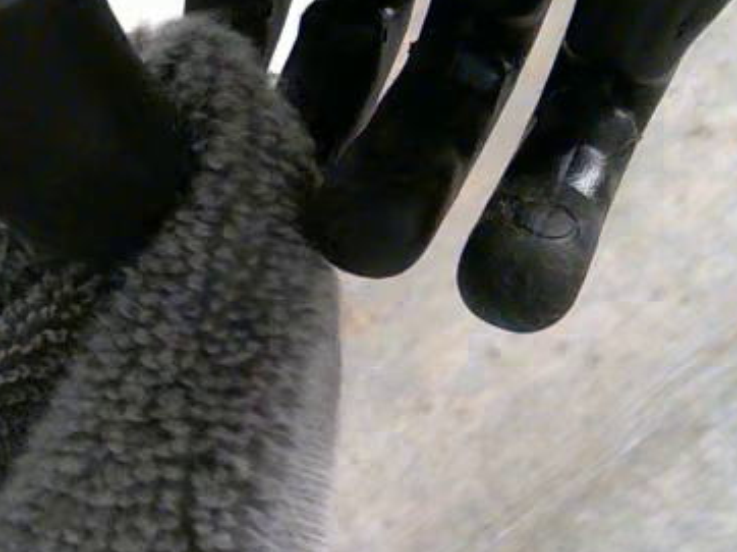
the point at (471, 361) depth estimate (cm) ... 78.8
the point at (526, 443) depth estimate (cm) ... 74.2
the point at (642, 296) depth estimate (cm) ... 76.2
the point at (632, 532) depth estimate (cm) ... 68.4
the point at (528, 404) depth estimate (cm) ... 75.5
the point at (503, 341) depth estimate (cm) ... 78.7
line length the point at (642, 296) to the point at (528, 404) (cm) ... 14.1
